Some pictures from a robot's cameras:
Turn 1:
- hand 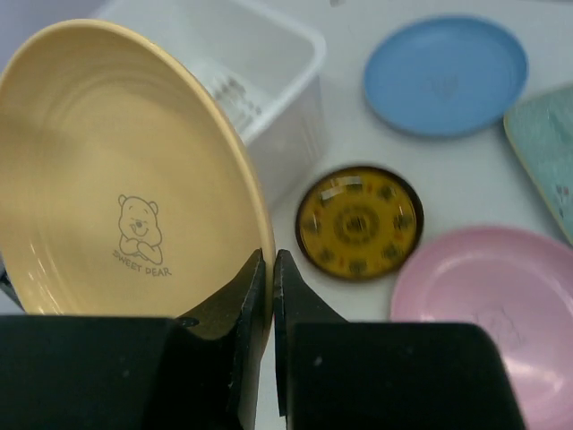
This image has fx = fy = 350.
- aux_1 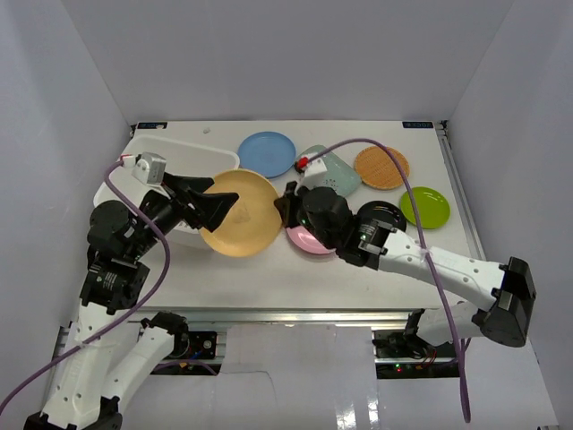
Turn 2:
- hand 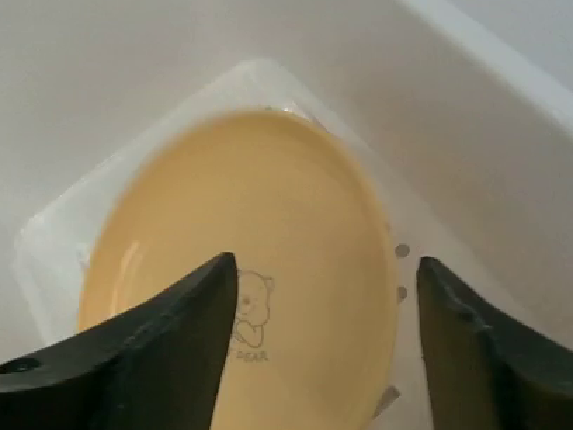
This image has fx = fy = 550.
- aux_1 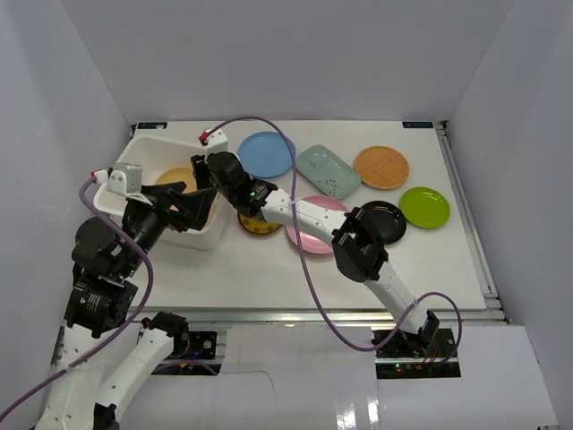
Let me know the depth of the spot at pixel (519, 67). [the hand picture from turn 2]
about 178 mm
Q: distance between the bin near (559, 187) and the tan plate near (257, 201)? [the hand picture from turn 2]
about 144 mm
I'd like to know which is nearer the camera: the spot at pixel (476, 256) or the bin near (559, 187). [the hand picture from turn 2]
the bin near (559, 187)
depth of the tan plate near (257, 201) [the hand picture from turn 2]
about 274 mm
